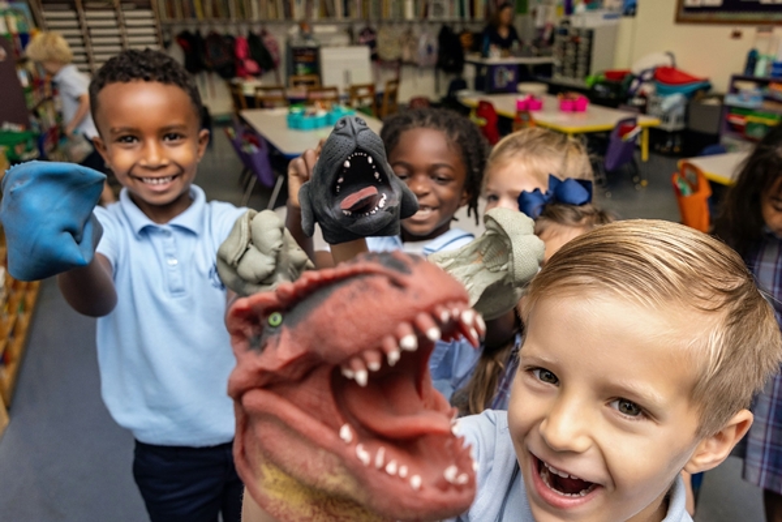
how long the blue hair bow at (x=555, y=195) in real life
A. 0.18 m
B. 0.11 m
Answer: B
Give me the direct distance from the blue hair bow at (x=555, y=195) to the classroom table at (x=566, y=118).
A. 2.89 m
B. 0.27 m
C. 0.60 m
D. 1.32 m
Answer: A
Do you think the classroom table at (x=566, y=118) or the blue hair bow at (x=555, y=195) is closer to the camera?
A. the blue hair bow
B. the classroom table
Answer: A
